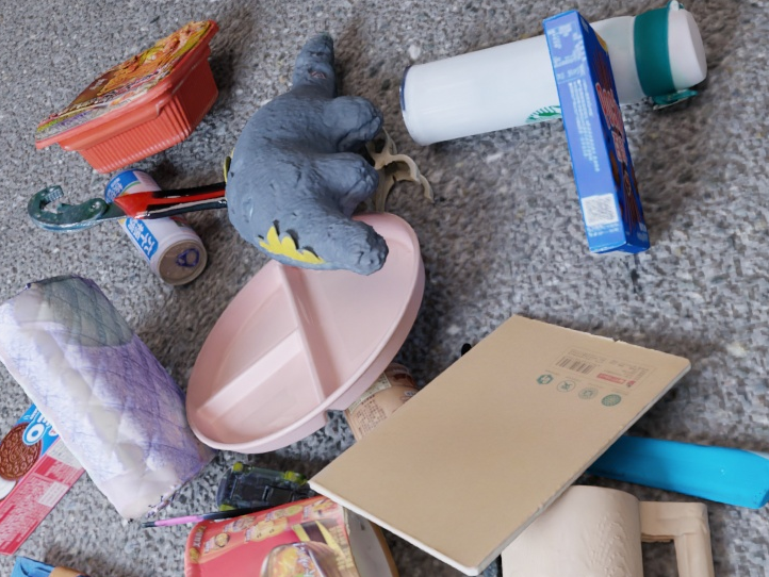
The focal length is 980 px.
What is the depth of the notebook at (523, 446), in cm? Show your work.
Edges: (310, 484), (688, 362)
True size ≈ 25.1 cm
Size in the image = √((688 − 310)² + (484 − 362)²) = 397 px
Distance = focal length × true size / size in the image = 980 × 25.1 / 397 = 62.0 cm
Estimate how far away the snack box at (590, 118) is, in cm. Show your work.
Edges: (571, 10), (619, 251)
True size ≈ 16.6 cm
Size in the image = √((619 − 571)² + (251 − 10)²) = 246 px
Distance = focal length × true size / size in the image = 980 × 16.6 / 246 = 66.1 cm
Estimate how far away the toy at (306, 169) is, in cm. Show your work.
Edges: (318, 33), (329, 270)
True size ≈ 19.5 cm
Size in the image = √((329 − 318)² + (270 − 33)²) = 237 px
Distance = focal length × true size / size in the image = 980 × 19.5 / 237 = 80.6 cm
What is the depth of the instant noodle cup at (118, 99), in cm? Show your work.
Edges: (37, 133), (217, 30)
True size ≈ 20.6 cm
Size in the image = √((217 − 37)² + (133 − 30)²) = 207 px
Distance = focal length × true size / size in the image = 980 × 20.6 / 207 = 97.5 cm
